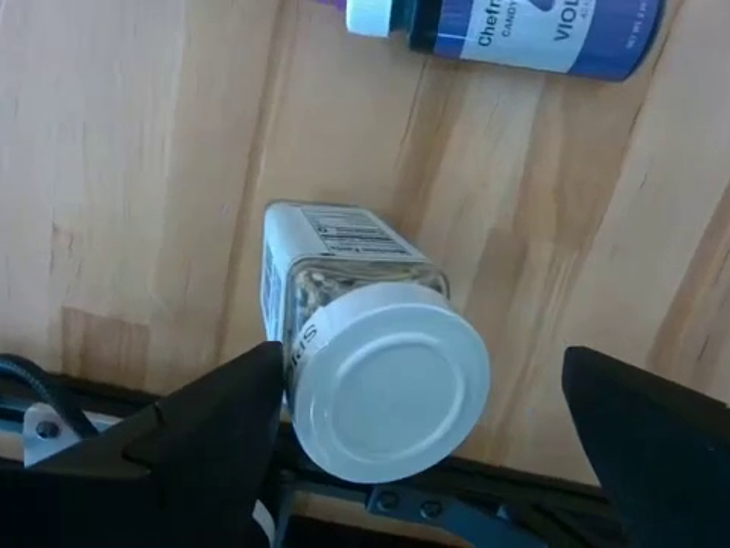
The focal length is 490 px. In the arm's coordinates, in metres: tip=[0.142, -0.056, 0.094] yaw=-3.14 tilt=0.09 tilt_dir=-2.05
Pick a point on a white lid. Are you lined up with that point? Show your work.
White lid: pixel (385, 387)
Where the gripper would land: (427, 365)
Offset right in the image ≈ -0.010 m
Offset up in the image ≈ 0.003 m
Image right, in the arm's axes = (cos(yaw), sin(yaw)) = (cos(-3.14), sin(-3.14)) = (-1.000, -0.002)
Image up, in the arm's axes = (-sin(yaw), cos(yaw)) = (0.002, -1.000)
Move = offset right × image right + offset up × image up = -0.010 × (-1.000, -0.002) + 0.003 × (0.002, -1.000) = (0.010, -0.003) m
Goal = tip + move = (0.142, -0.056) + (0.010, -0.003) = (0.152, -0.059) m
Length of the move = √(0.010² + (-0.003)²) = 0.010 m
Lined up (within 0.02 m)? 0.010 < 0.02, so yes
